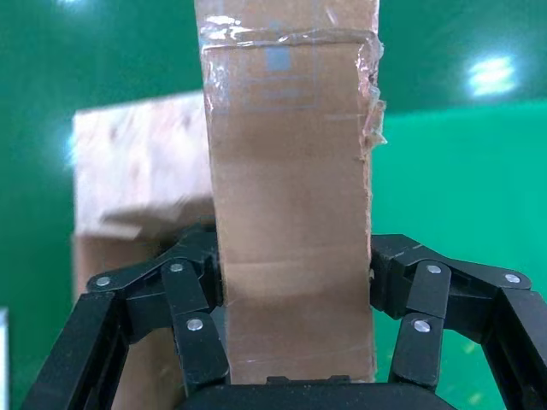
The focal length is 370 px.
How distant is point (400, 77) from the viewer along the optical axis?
0.602 meters

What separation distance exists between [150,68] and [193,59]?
0.077 metres

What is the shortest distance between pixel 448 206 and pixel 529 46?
0.279 m

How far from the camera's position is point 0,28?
0.657 metres

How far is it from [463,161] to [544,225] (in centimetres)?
15.6

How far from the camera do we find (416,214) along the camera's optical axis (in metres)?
0.593

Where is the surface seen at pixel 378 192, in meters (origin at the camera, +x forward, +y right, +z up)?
(0.598, 0.166, 0.020)

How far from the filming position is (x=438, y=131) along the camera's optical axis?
593mm

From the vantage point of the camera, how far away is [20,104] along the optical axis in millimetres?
650

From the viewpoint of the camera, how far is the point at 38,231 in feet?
2.100

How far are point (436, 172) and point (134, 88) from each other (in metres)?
0.521

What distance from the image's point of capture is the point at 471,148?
0.589 meters

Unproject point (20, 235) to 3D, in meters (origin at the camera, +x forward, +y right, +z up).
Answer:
(0.642, -0.450, -0.054)

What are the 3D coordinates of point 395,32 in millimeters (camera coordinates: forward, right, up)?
(606, 196, 279)

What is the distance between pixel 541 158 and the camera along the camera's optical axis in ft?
1.905

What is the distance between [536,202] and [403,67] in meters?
0.293

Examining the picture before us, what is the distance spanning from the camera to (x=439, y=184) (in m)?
0.591

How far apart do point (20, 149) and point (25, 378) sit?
1.338ft
